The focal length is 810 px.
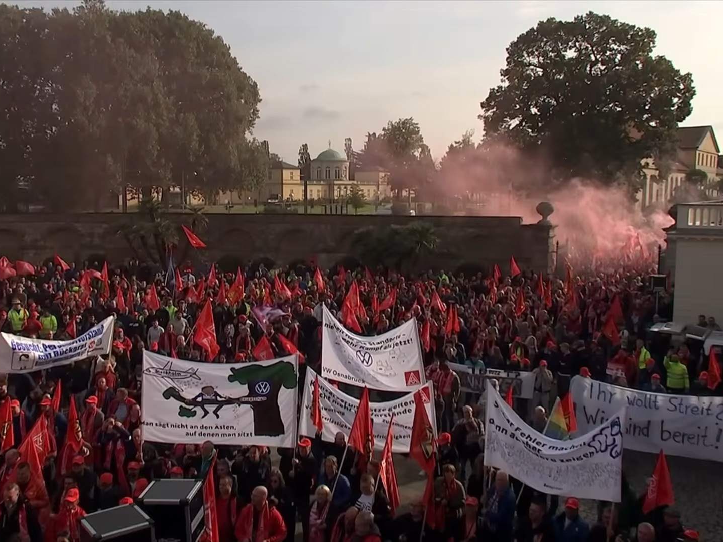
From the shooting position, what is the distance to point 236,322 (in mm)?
17079

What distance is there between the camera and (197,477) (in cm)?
880

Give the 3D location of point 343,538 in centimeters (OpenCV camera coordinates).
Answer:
(-18, 258, 785)

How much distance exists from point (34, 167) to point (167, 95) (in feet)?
25.1

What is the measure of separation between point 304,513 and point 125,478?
2068 mm

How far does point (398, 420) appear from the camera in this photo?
9.63m

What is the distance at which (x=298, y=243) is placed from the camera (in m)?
35.3

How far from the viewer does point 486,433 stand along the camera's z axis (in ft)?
28.4

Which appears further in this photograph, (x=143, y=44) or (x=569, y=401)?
(x=143, y=44)

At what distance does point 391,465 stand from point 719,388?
7.01 meters

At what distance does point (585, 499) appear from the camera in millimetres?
9266

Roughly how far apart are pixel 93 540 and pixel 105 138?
35861mm

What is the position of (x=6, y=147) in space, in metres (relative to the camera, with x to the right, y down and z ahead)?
(-18.01, -6.25, 40.45)

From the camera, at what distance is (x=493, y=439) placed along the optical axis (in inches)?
340

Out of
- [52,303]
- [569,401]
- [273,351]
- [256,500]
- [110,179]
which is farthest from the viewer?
[110,179]

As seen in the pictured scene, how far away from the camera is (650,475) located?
37.2ft

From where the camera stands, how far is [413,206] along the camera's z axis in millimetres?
60323

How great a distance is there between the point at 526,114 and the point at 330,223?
546 inches

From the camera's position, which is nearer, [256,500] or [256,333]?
[256,500]

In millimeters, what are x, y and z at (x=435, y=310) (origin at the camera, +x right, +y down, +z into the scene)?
(1664, 889, 18447)

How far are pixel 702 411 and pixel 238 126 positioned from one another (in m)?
36.3

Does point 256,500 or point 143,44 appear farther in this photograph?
point 143,44

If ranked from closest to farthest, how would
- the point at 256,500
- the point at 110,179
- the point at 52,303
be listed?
the point at 256,500, the point at 52,303, the point at 110,179
